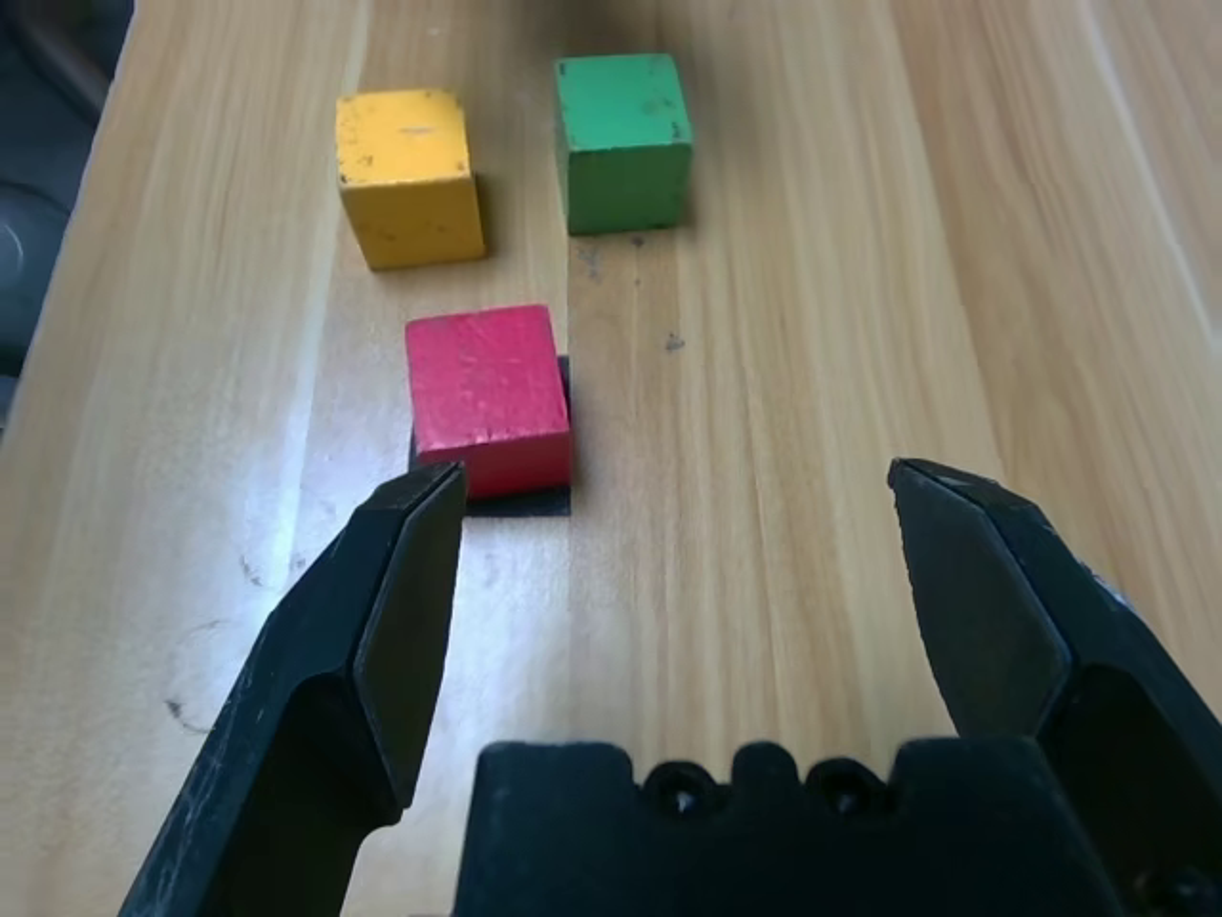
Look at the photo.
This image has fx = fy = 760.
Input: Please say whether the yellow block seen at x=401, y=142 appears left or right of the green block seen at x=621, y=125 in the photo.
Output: left
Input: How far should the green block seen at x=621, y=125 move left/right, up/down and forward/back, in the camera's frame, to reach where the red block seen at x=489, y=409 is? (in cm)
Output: 3.5 to the left, 9.1 down and 4.0 back
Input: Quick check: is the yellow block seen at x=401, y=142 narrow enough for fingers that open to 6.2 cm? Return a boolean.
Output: True
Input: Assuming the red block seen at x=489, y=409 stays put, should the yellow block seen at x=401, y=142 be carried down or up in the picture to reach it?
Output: down
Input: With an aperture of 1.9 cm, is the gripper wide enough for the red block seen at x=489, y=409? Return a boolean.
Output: False
